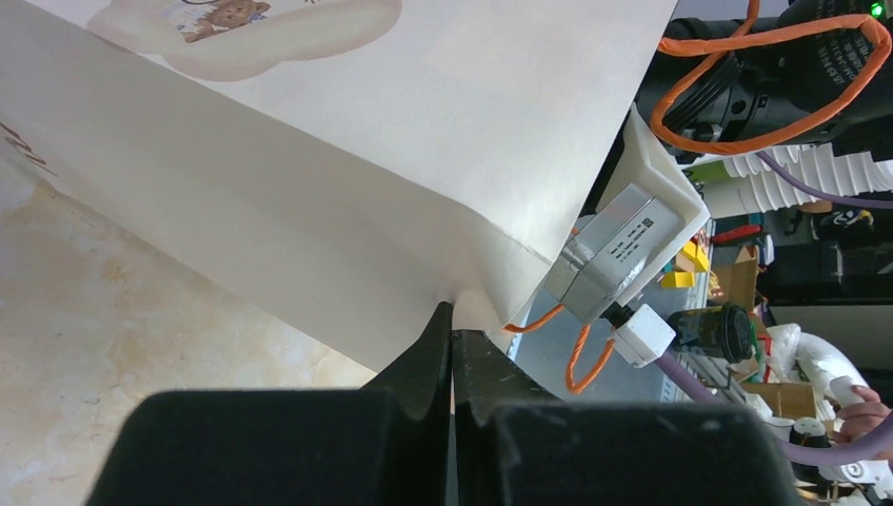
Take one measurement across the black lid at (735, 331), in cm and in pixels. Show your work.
Physical span ≈ 8.4 cm
Endpoints: (734, 303), (737, 361)
Span in the image = √((737 − 734)² + (361 − 303)²) = 58 px
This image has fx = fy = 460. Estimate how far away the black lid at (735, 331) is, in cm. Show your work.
Depth = focal length × physical span / span in the image = 460 × 8.4 / 58 = 66.6 cm
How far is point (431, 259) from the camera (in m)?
0.127
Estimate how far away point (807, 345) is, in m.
2.538
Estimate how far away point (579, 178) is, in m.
0.124
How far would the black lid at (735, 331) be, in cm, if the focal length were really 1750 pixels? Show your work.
Depth = focal length × physical span / span in the image = 1750 × 8.4 / 58 = 253.4 cm
